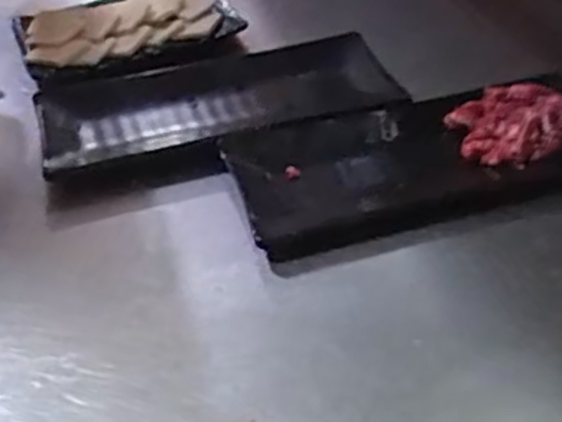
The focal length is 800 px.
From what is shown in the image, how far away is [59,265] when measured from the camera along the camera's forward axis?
558 mm

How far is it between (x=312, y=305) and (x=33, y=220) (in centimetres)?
22.4

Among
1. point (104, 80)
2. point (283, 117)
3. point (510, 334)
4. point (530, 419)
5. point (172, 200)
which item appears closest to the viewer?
point (530, 419)

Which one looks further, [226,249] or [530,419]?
[226,249]

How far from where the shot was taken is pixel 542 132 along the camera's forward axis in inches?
23.51

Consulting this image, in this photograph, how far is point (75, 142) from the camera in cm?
64.2

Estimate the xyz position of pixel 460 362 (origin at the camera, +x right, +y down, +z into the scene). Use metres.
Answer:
(0.106, 0.089, 0.469)

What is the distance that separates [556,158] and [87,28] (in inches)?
17.48

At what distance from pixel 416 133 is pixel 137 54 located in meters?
0.28

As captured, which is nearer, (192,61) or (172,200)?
(172,200)

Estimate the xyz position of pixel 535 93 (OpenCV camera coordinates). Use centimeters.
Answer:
(20.4, -9.5, 63.6)

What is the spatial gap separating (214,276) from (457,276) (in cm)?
16.1

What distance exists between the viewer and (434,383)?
1.502 ft

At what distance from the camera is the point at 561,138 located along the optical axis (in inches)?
23.38

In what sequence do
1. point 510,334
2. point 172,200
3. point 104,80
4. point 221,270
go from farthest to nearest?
point 104,80 > point 172,200 > point 221,270 > point 510,334

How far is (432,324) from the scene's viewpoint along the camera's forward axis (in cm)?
49.1

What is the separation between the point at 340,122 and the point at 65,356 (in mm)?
282

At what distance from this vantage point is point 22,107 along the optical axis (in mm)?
694

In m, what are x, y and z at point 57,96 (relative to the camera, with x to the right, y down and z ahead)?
(-0.195, -0.100, 0.703)

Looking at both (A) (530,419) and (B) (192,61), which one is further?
(B) (192,61)

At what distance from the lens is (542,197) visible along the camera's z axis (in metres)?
0.58

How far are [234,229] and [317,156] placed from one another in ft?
0.32

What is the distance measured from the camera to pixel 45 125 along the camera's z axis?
65.4cm
